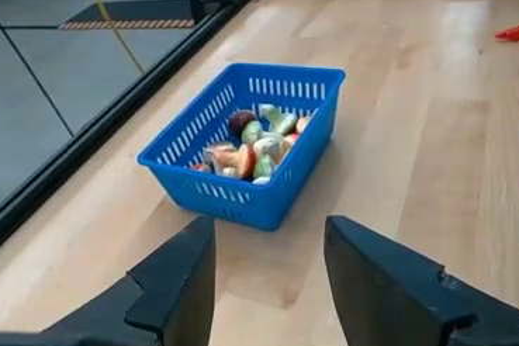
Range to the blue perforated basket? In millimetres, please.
403
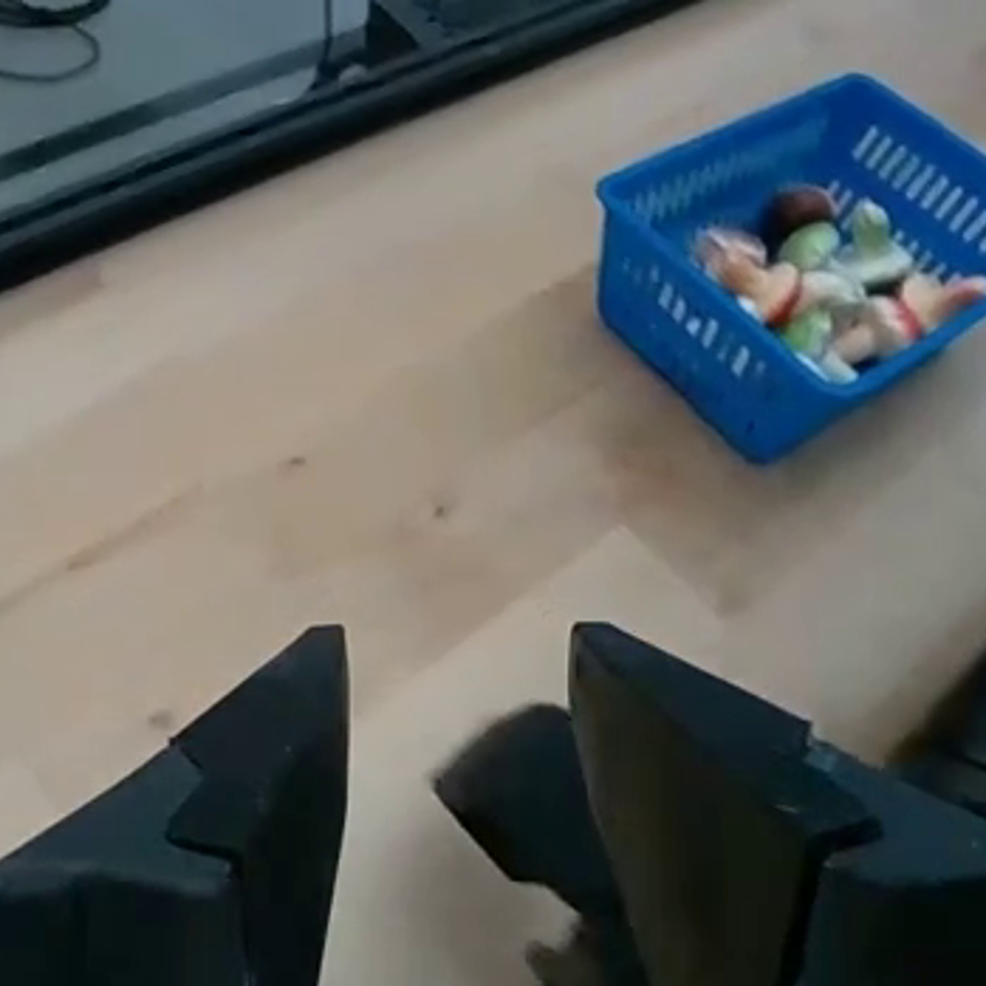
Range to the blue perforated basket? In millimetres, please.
376
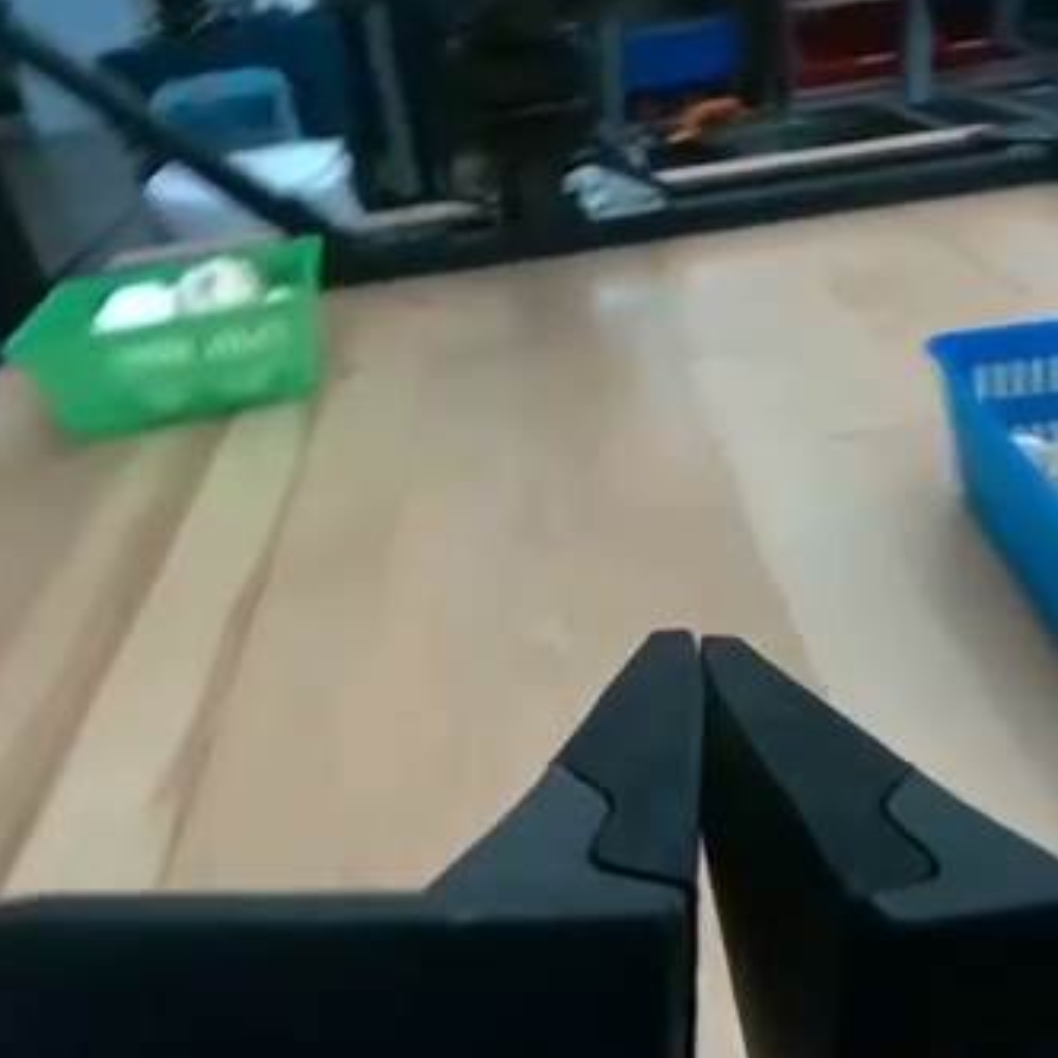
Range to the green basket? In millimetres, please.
523
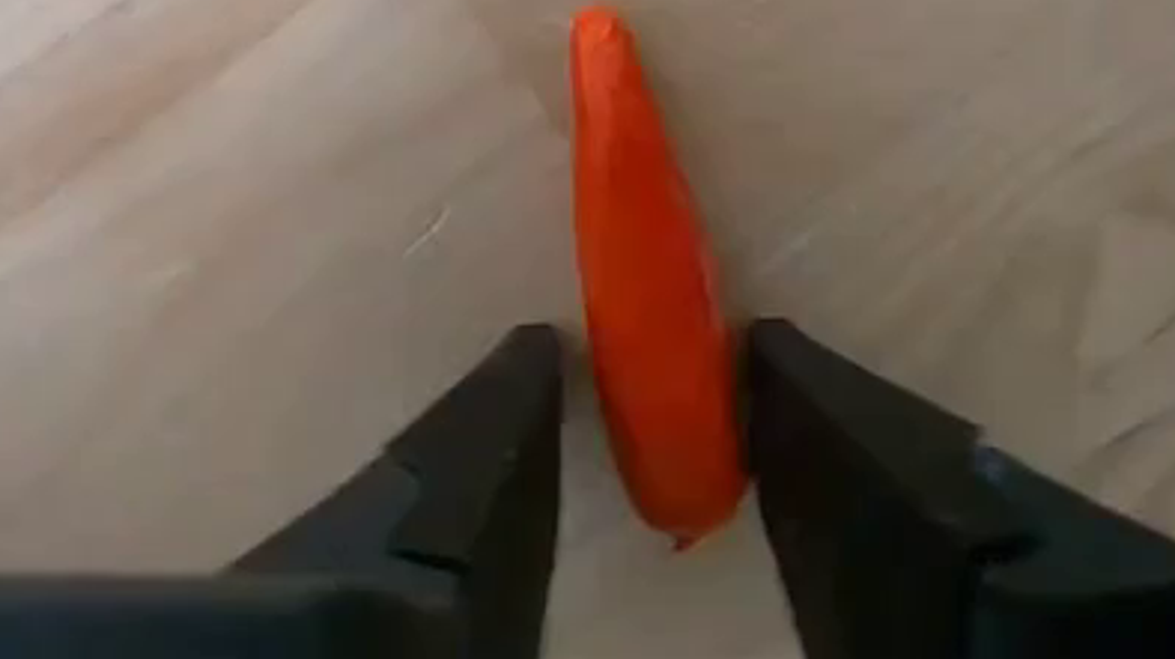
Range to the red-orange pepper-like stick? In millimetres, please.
92
